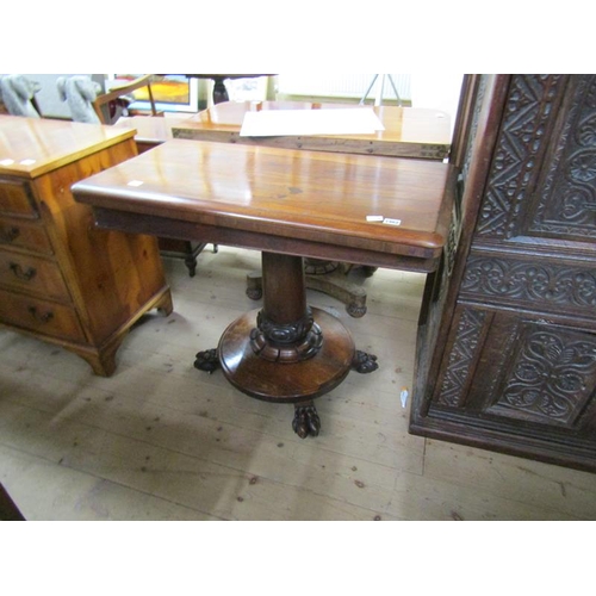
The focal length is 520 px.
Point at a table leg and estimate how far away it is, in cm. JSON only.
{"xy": [285, 346], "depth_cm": 166.4}
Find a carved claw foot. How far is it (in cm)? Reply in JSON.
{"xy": [305, 420], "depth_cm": 158.1}
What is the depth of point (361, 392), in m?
1.729
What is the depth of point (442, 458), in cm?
152.4
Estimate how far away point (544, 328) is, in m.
1.296
